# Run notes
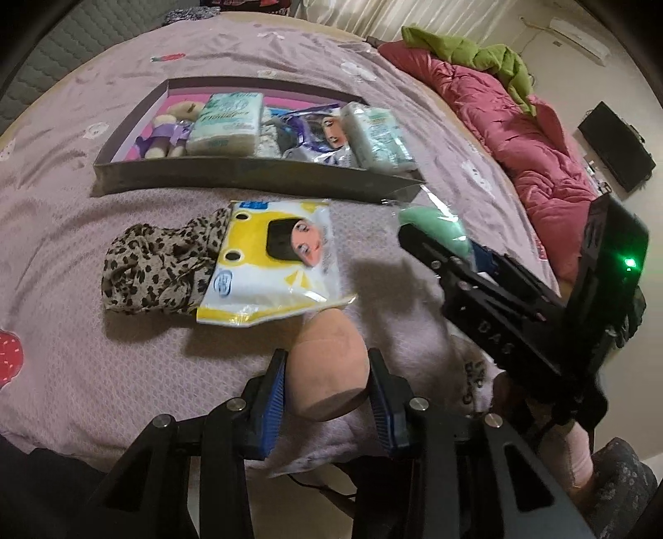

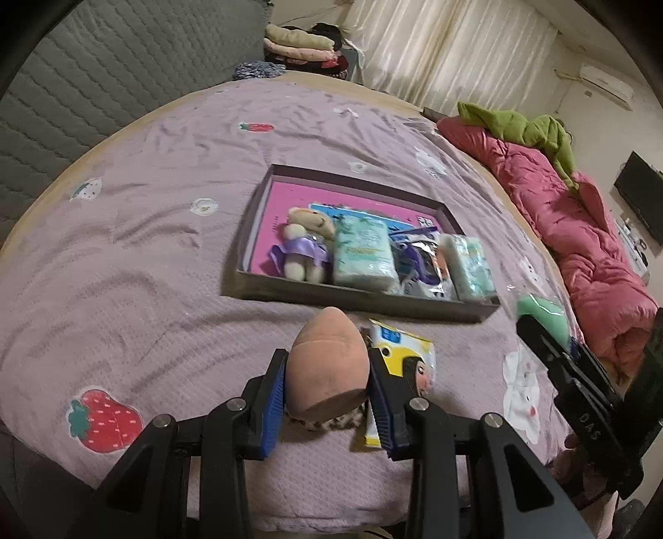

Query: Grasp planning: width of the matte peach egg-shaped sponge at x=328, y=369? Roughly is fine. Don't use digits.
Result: Thirty-five millimetres
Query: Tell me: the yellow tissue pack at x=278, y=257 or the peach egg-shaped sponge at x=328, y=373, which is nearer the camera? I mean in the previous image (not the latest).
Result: The peach egg-shaped sponge
